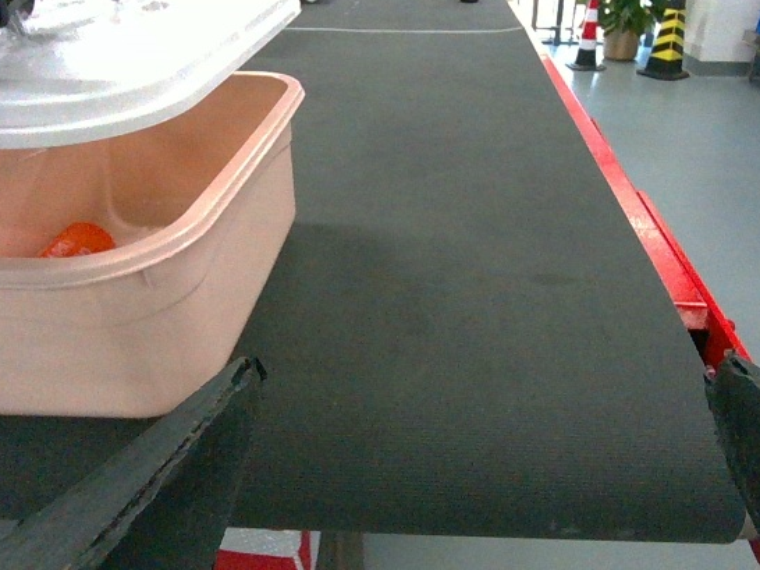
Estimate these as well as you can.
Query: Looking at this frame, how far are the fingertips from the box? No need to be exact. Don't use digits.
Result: twenty-five centimetres
